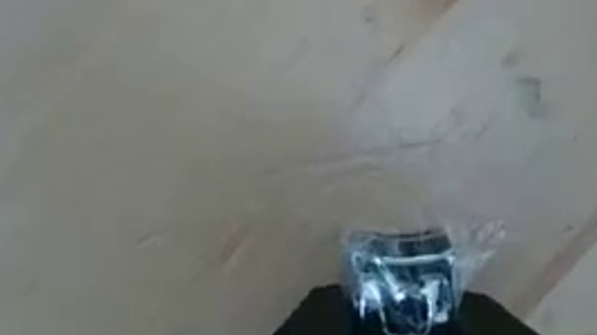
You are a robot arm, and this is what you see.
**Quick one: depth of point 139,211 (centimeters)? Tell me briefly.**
The camera is separated from point 139,211 by 8.9 cm.

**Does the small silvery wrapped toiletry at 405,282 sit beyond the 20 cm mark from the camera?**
No

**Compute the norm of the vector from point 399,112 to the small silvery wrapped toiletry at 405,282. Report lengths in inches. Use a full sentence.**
The real-world distance between point 399,112 and the small silvery wrapped toiletry at 405,282 is approximately 0.8 in.

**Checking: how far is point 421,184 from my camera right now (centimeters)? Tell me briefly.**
Measured from the camera, point 421,184 is 9.3 cm away.

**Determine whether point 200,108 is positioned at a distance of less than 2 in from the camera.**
No

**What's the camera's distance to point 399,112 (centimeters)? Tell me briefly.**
Point 399,112 lies at roughly 9.1 cm from the camera.

